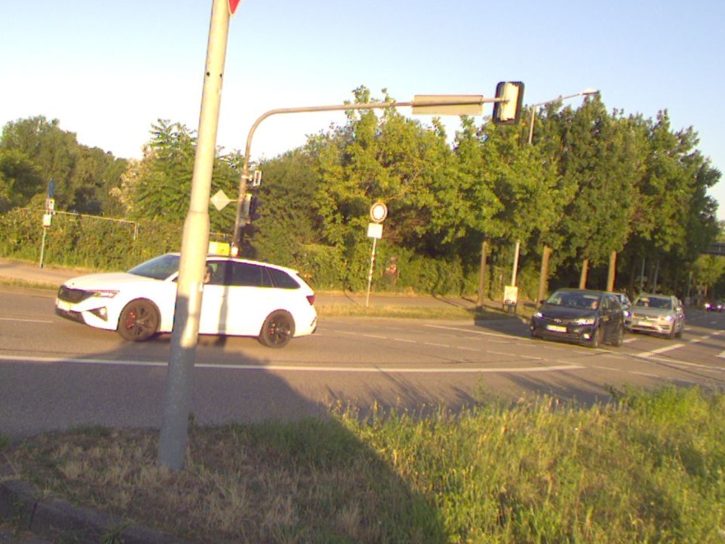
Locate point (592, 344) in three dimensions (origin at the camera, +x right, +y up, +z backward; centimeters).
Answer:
(630, -195, -2438)

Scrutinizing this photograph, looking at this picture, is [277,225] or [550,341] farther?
[277,225]

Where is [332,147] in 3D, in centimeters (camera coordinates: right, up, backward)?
(-129, 510, -3478)

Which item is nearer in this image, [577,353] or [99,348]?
[99,348]

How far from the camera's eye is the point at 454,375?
13474mm

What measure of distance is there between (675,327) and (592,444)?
3000cm

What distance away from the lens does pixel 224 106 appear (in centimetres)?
469

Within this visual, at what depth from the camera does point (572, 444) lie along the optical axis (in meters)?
7.12

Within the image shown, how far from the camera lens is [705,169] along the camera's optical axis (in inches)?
2329

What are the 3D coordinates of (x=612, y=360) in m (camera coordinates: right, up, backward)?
(5.89, -2.04, -21.02)

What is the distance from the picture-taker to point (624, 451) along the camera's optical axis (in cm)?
733

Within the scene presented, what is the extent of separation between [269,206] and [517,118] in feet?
49.2

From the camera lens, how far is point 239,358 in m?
12.1

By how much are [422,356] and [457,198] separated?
71.3 ft

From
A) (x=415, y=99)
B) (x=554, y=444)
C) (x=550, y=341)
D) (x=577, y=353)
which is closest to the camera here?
(x=554, y=444)

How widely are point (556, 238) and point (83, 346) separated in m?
34.9

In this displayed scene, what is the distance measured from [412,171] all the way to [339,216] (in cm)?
351

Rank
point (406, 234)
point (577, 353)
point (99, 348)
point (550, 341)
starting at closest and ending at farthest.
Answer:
1. point (99, 348)
2. point (577, 353)
3. point (550, 341)
4. point (406, 234)

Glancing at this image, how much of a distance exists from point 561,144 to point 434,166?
35.0ft

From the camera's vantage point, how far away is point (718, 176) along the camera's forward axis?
58454mm

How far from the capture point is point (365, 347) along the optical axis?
1629 cm

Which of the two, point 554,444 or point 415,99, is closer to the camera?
point 554,444

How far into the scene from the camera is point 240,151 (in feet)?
108
